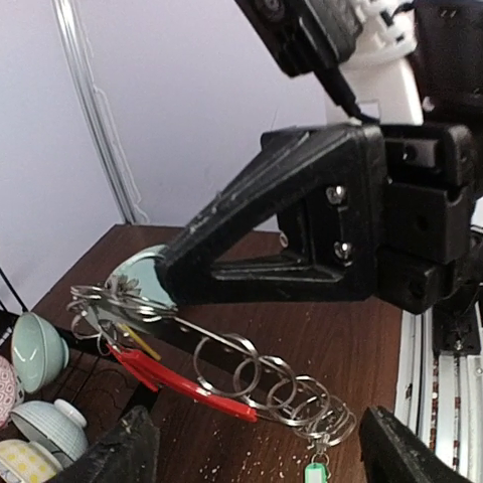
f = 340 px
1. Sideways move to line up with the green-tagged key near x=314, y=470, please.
Probably 0.059 m to the right.
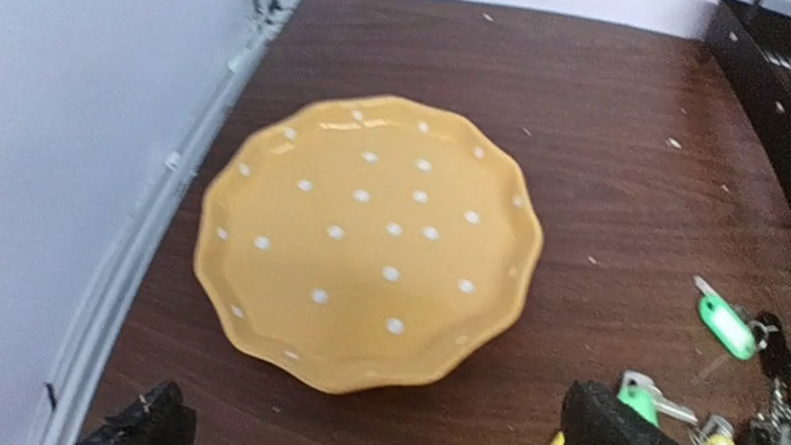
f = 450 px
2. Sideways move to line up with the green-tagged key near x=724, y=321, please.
Probably 0.208 m to the right.
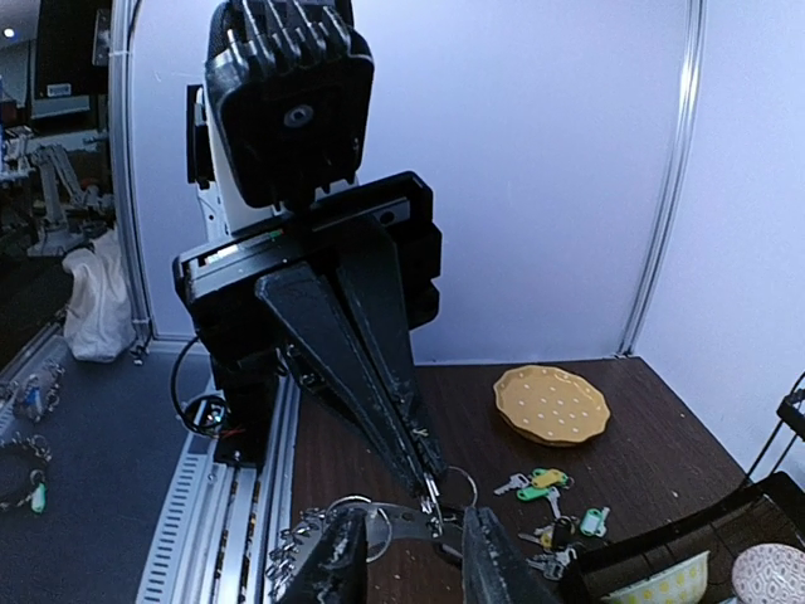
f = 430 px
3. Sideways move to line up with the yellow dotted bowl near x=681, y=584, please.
Probably 0.238 m to the right.
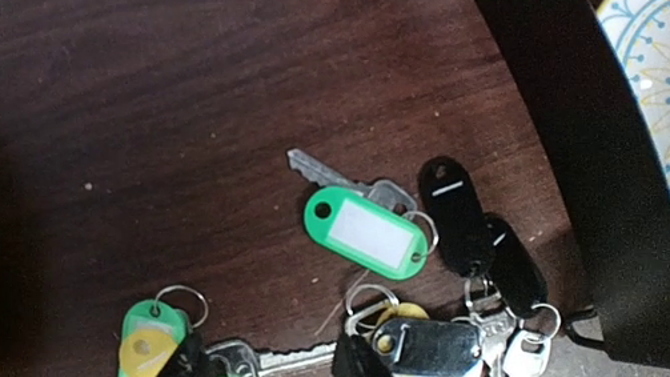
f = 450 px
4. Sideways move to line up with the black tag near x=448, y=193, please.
Probably 0.067 m to the right.
